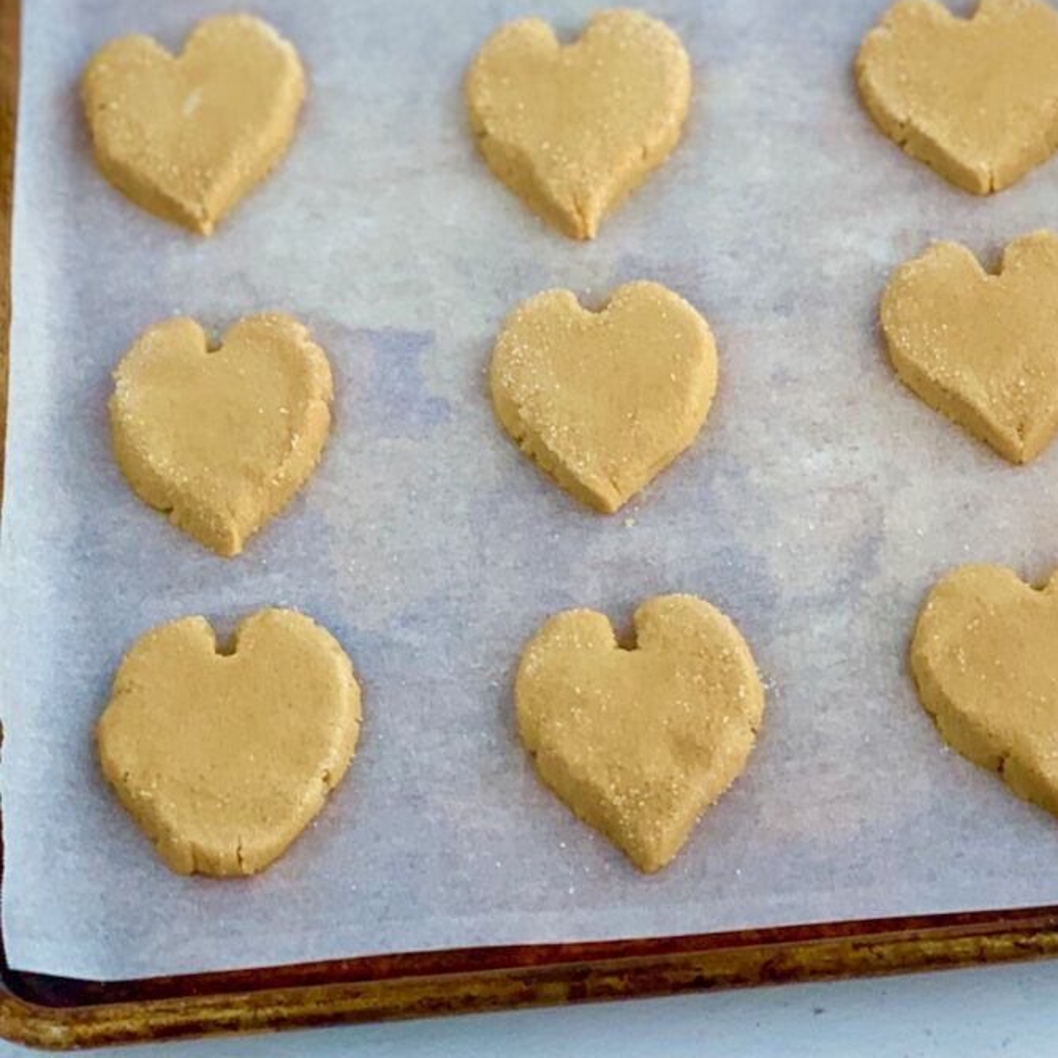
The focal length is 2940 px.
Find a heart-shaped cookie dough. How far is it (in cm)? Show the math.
Pixel: (638, 720)
Endpoints: (634, 862), (652, 597)
Span in pixels = sqrt((652 - 634)**2 + (862 - 597)**2) = 266 px
Actual span ~ 6.6 cm
Depth = focal length * actual span / span in pixels = 2940 * 6.6 / 266 = 72.9 cm
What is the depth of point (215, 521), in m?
0.762
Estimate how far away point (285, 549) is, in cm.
76.6
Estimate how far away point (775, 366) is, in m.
0.782
